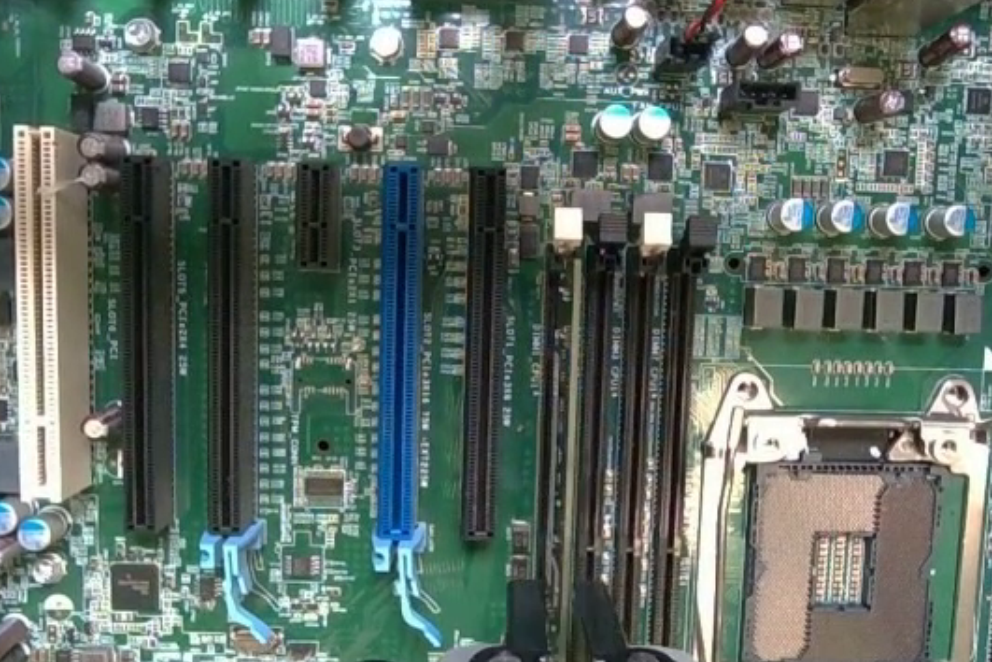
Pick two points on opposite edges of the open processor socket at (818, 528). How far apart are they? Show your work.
Real size ~ 7.8 cm
Edge pixels: (701, 527), (983, 530)
Size in pixels = sqrt((983 - 701)**2 + (530 - 527)**2) = 282 px
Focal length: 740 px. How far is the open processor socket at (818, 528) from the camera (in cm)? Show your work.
Distance from the camera = focal length * real size / size in pixels = 740 * 7.8 / 282 = 20.5 cm
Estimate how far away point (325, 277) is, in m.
0.185
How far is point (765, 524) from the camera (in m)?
0.193
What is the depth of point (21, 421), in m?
0.170
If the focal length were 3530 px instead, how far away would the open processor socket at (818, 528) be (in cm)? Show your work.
Distance from the camera = focal length * real size / size in pixels = 3530 * 7.8 / 282 = 97.6 cm
